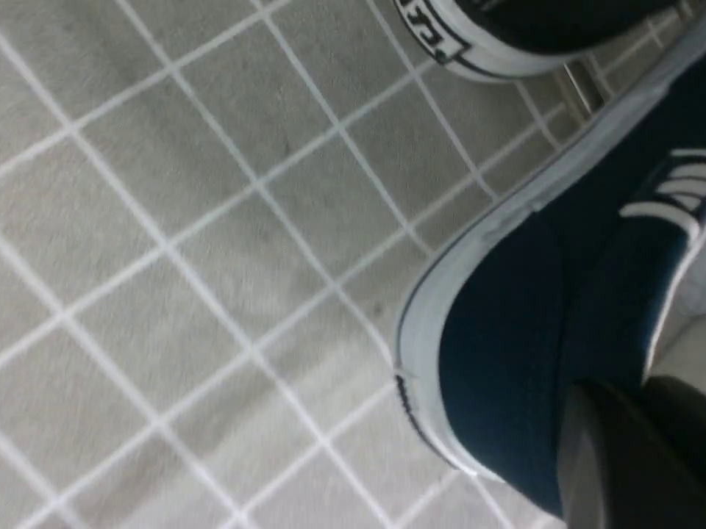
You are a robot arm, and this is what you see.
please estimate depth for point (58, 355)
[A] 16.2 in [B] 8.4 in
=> [B] 8.4 in
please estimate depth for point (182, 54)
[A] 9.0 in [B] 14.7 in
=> [A] 9.0 in
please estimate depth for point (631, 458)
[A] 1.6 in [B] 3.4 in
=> [B] 3.4 in
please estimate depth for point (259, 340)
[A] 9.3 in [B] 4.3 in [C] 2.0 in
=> [A] 9.3 in
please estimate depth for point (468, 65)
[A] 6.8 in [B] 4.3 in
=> [A] 6.8 in
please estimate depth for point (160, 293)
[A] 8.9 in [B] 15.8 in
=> [A] 8.9 in
